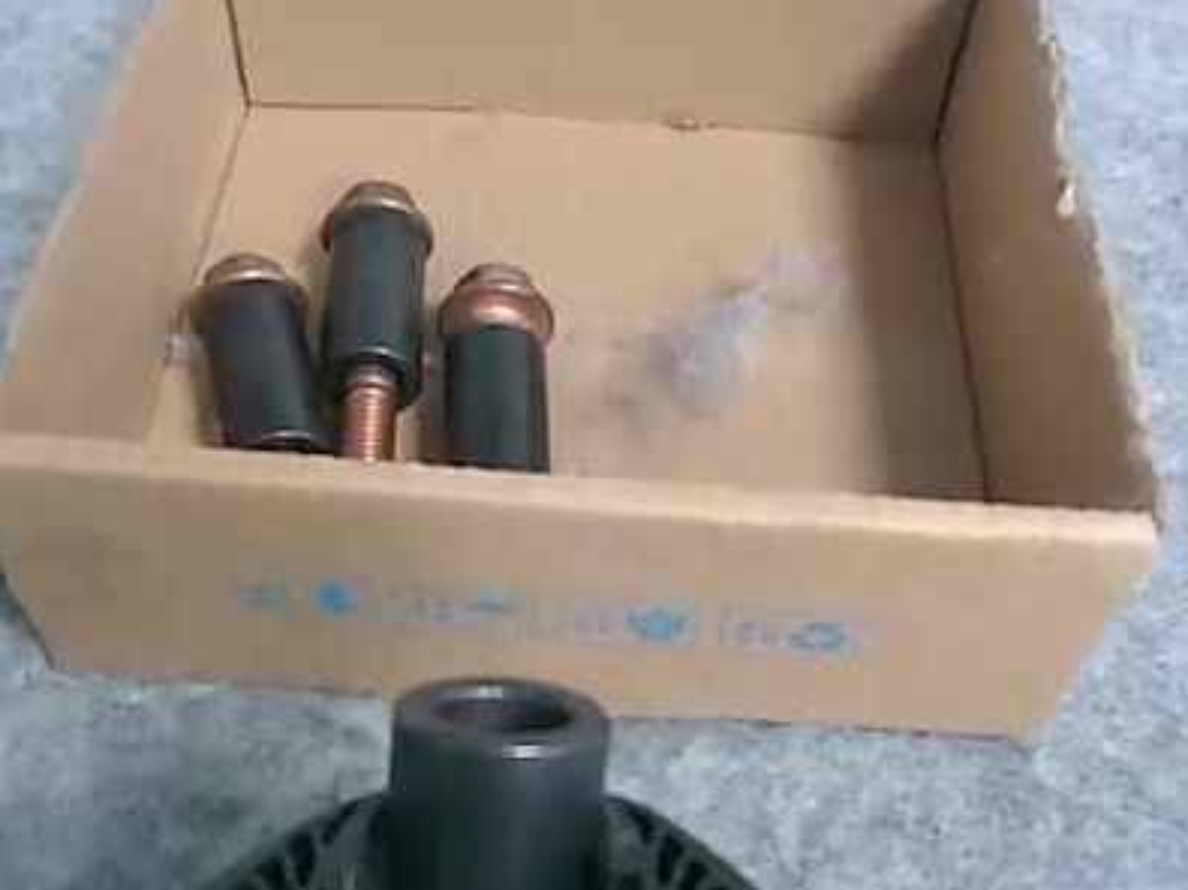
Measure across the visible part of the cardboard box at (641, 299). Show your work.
True size ≈ 15.3 cm
Endpoints: (36, 265), (1120, 326)
Apparent size = √((1120 - 36)² + (326 - 265)²) = 1086 px
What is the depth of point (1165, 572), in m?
0.227
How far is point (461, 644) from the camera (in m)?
0.193
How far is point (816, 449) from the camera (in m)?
0.239
